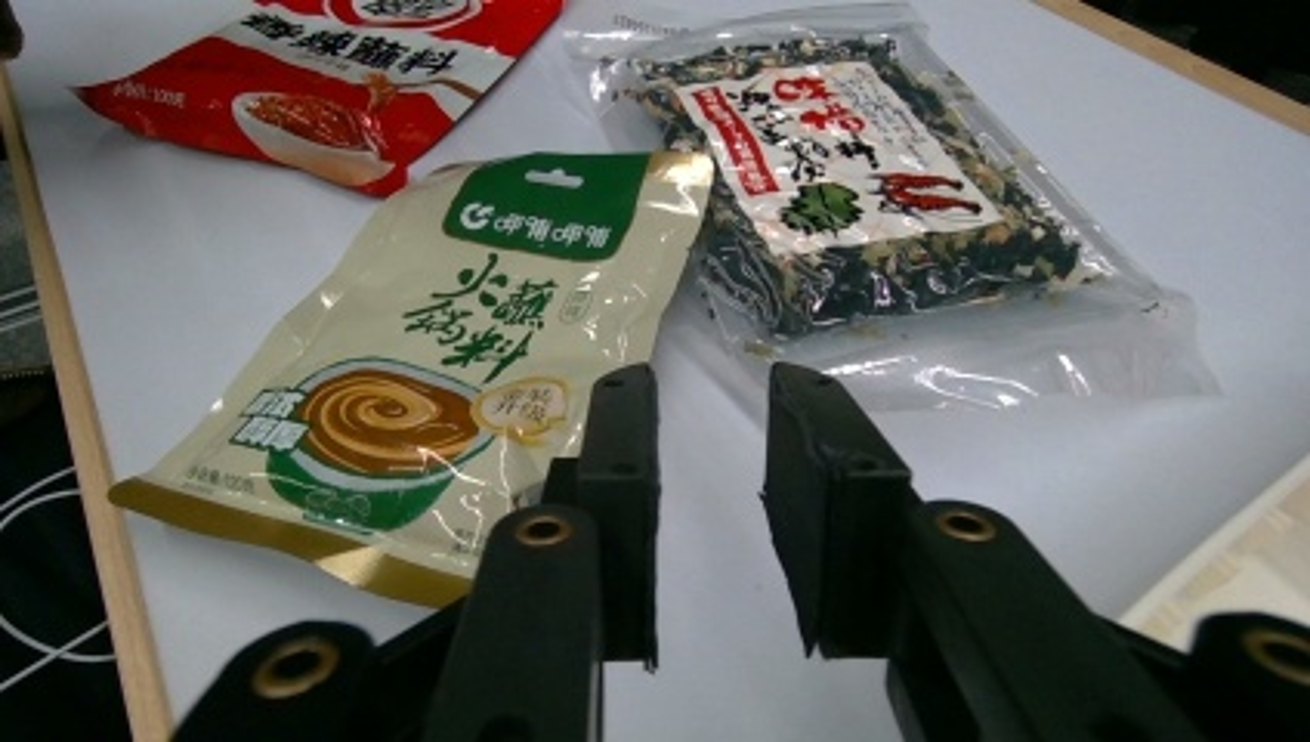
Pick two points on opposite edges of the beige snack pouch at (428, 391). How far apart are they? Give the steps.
True span ≈ 18.0 cm
Edges: (278, 550), (652, 154)
Span in the image = sqrt((652 - 278)^2 + (550 - 154)^2) = 545 px
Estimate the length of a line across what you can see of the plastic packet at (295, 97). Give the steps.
True span ≈ 16.6 cm
Edges: (81, 97), (480, 97)
Span in the image = 480 - 81 = 399 px
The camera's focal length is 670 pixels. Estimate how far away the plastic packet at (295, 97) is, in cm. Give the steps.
Depth = focal length * true span / span in the image = 670 * 16.6 / 399 = 27.9 cm
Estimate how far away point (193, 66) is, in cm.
29.4
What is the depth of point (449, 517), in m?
0.18
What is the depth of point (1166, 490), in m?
0.21
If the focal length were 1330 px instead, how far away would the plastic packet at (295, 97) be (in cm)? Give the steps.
Depth = focal length * true span / span in the image = 1330 * 16.6 / 399 = 55.3 cm
